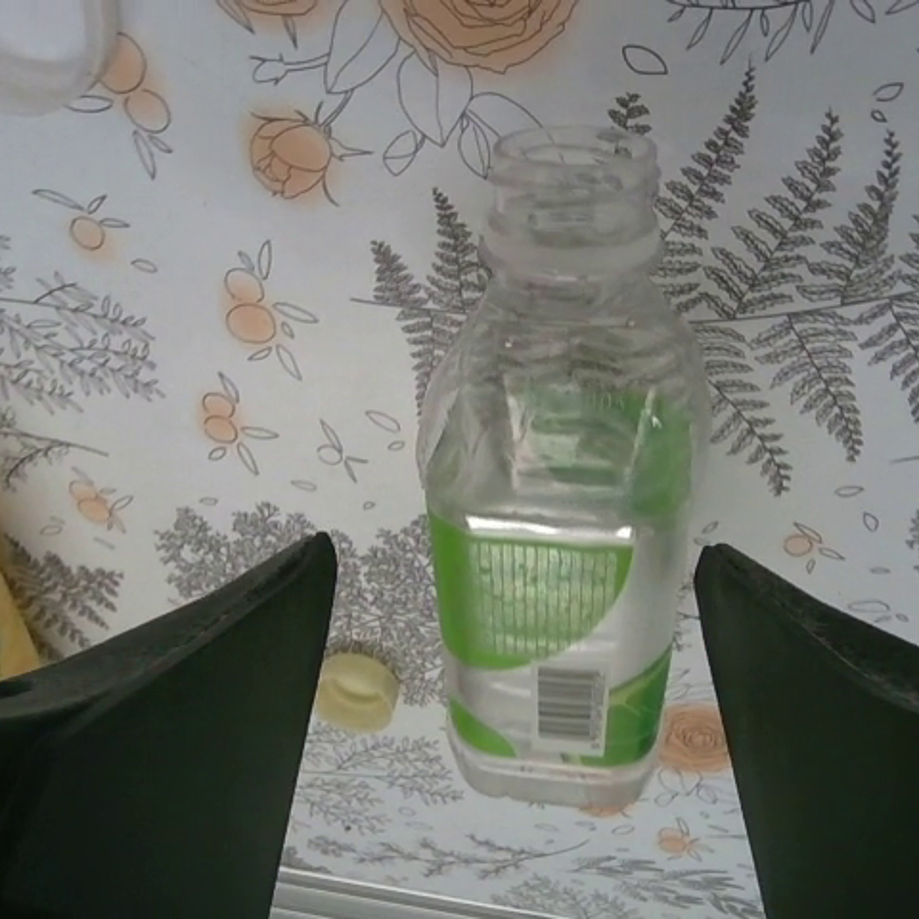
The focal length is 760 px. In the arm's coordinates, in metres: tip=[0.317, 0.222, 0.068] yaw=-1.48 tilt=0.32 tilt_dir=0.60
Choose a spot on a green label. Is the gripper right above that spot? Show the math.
Green label: pixel (558, 556)
Where the gripper would land: (513, 553)
Gap right in the image ≈ 0.009 m
Gap up in the image ≈ 0.004 m
Image right, in the arm's axes = (cos(yaw), sin(yaw)) = (cos(-1.48), sin(-1.48)) = (0.091, -0.996)
Image up, in the arm's axes = (-sin(yaw), cos(yaw)) = (0.996, 0.091)
Move = gap right × image right + gap up × image up = 0.009 × (0.091, -0.996) + 0.004 × (0.996, 0.091) = (0.005, -0.009) m
Goal = tip + move = (0.317, 0.222) + (0.005, -0.009) = (0.322, 0.213) m
Distance to move = √(0.005² + (-0.009)²) = 0.010 m
Lined up (within 0.02 m)? 0.010 < 0.02, so yes
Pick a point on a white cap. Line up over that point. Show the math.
White cap: pixel (12, 50)
Where the gripper would land: (513, 553)
Gap right in the image ≈ -0.115 m
Gap up in the image ≈ 0.082 m
Image right, in the arm's axes = (cos(yaw), sin(yaw)) = (cos(-1.48), sin(-1.48)) = (0.091, -0.996)
Image up, in the arm's axes = (-sin(yaw), cos(yaw)) = (0.996, 0.091)
Move = gap right × image right + gap up × image up = -0.115 × (0.091, -0.996) + 0.082 × (0.996, 0.091) = (0.071, 0.122) m
Goal = tip + move = (0.317, 0.222) + (0.071, 0.122) = (0.388, 0.344) m
Distance to move = √(0.071² + 0.122²) = 0.141 m
Lined up before the move (within 0.02 m)? 0.141 ≥ 0.02, so no
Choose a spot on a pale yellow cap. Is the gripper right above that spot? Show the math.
Pale yellow cap: pixel (358, 686)
Where the gripper would land: (513, 553)
Gap right in the image ≈ -0.065 m
Gap up in the image ≈ -0.117 m
Image right, in the arm's axes = (cos(yaw), sin(yaw)) = (cos(-1.48), sin(-1.48)) = (0.091, -0.996)
Image up, in the arm's axes = (-sin(yaw), cos(yaw)) = (0.996, 0.091)
Move = gap right × image right + gap up × image up = -0.065 × (0.091, -0.996) + (-0.117) × (0.996, 0.091) = (-0.122, 0.054) m
Goal = tip + move = (0.317, 0.222) + (-0.122, 0.054) = (0.195, 0.276) m
Distance to move = √((-0.122)² + 0.054²) = 0.133 m
Lined up (within 0.02 m)? 0.133 ≥ 0.02, so no
